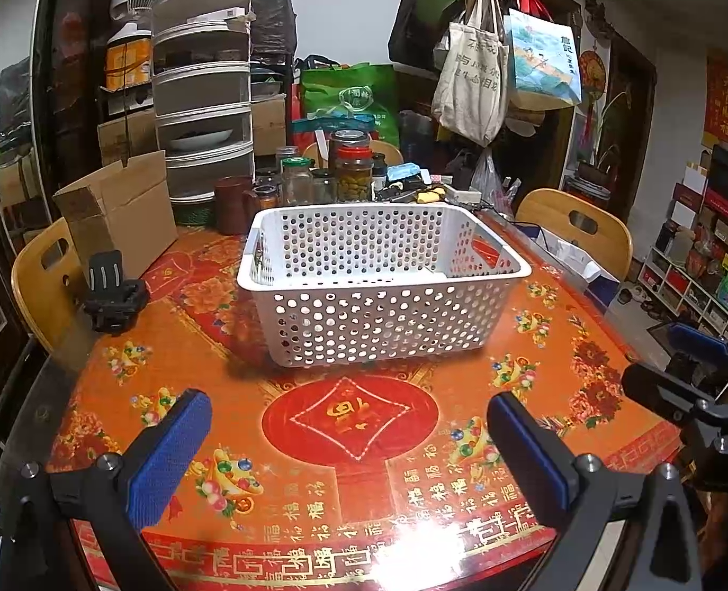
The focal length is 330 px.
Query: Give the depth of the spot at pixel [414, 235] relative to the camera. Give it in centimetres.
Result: 50.3 centimetres.
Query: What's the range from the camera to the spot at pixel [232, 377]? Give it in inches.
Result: Approximately 13.6 inches.
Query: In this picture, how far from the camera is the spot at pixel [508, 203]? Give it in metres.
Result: About 1.056 metres from the camera.
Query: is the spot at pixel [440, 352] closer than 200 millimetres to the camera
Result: No
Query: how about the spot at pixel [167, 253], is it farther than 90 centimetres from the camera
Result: No
